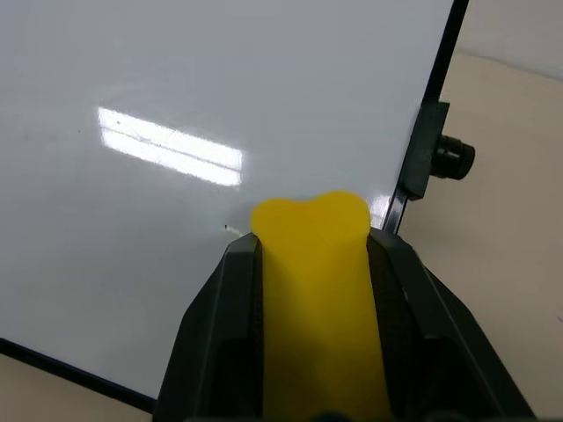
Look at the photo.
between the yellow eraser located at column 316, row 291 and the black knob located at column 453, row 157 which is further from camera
the black knob
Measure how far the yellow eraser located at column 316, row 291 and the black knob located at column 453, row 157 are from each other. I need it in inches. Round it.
about 3 in
